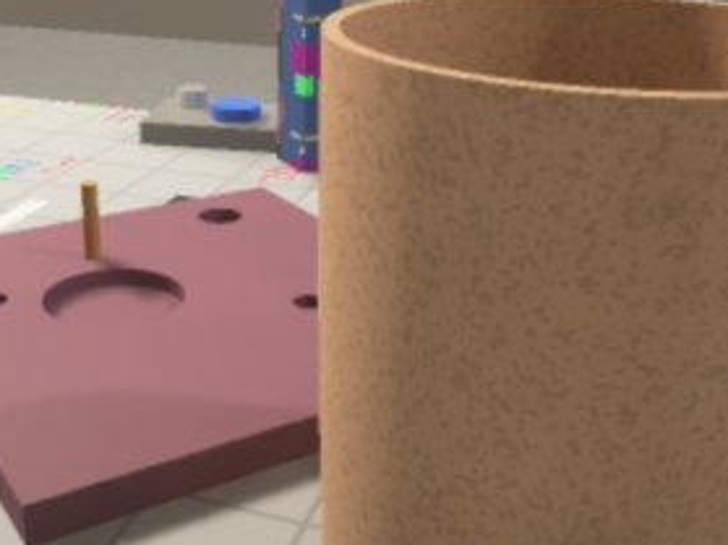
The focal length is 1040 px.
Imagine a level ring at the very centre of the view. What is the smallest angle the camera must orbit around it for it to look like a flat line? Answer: 23 deg
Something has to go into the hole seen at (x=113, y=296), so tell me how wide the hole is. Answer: 5.3 cm
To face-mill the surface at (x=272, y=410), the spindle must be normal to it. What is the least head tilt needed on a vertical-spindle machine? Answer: 0 deg
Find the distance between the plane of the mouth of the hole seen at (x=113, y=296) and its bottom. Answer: 0.7 cm
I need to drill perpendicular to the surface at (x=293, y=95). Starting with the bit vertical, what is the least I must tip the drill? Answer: 90 deg
